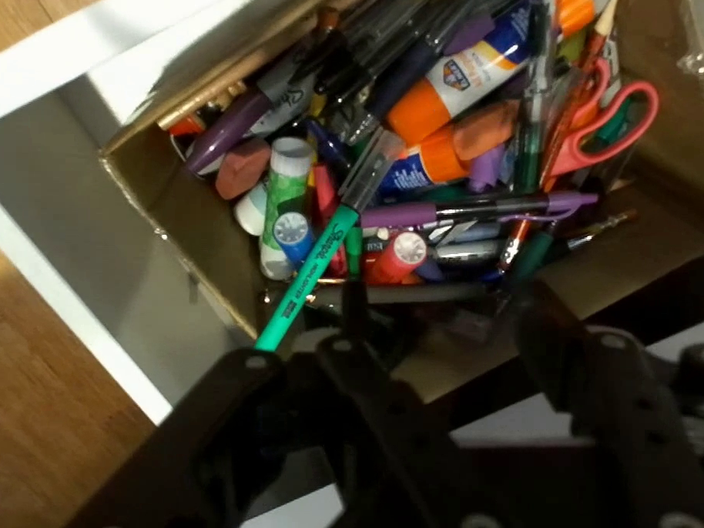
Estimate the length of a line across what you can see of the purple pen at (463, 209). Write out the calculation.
Physical span ≈ 13.0 cm
Edge pixels: (360, 219), (598, 197)
Span in pixels = sqrt((598 - 360)^2 + (219 - 197)^2) = 239 px
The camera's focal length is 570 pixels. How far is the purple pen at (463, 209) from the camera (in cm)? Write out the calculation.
Distance from the camera = focal length * physical span / span in pixels = 570 * 13.0 / 239 = 31.0 cm
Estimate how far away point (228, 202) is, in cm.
30.5
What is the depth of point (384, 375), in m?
0.101
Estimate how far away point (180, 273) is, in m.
0.344
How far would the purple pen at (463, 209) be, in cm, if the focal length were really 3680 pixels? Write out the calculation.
Distance from the camera = focal length * physical span / span in pixels = 3680 * 13.0 / 239 = 200.2 cm
